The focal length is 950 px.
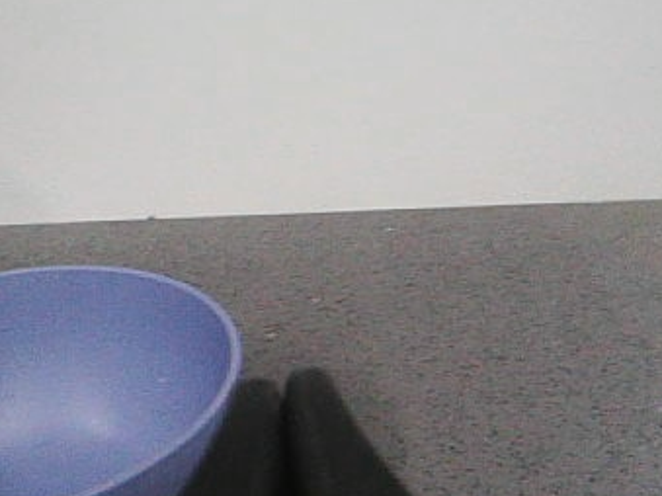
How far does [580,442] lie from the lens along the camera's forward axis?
388 mm

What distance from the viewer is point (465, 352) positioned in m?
0.450

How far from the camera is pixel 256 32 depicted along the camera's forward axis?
562mm

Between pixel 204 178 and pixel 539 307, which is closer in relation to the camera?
pixel 539 307

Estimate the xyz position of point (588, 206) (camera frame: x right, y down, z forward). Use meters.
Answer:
(0.159, -0.026, 0.599)

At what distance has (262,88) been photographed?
57.8 centimetres

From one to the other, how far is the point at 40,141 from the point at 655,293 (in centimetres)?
36.6

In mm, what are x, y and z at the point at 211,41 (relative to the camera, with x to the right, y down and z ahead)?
(-71, -123, 563)

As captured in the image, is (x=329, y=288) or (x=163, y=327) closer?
(x=163, y=327)

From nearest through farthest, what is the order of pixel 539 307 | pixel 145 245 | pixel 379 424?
pixel 379 424
pixel 539 307
pixel 145 245

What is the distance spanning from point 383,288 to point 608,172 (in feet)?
0.641

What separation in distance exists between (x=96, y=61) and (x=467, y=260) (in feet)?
0.816

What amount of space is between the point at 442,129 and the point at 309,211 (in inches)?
3.91

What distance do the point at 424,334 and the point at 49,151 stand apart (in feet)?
0.890

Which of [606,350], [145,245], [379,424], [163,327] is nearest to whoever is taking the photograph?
[163,327]

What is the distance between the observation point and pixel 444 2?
0.562 metres

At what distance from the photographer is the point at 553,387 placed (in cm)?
42.3

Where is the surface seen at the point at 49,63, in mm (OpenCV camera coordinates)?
(-169, -111, 562)

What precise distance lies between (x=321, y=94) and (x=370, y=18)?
5.5 cm

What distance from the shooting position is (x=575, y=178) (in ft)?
2.025

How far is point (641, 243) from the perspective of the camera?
54.9 cm

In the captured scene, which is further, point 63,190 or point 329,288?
point 63,190

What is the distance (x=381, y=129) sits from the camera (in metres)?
0.595
